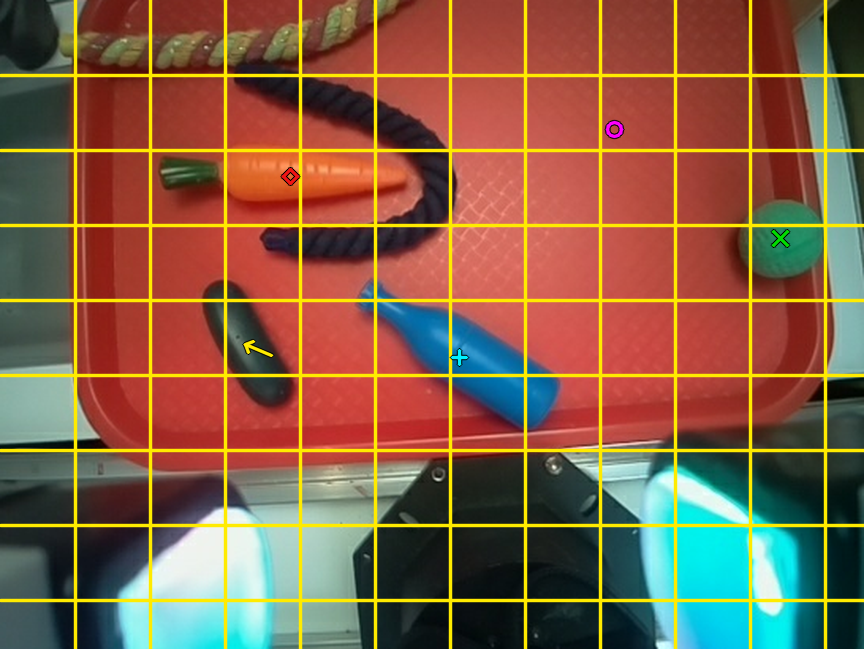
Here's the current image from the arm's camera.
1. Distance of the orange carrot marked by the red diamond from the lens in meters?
Around 0.268 metres.
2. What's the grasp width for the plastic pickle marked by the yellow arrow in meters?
Best guess: 0.025 metres.
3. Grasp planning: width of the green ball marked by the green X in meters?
Probably around 0.041 metres.
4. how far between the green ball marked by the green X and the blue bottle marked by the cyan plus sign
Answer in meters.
Just about 0.176 metres.
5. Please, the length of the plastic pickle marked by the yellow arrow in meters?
Around 0.072 metres, longest side.
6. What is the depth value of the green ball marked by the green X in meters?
The green ball marked by the green X sits about 0.261 metres away.
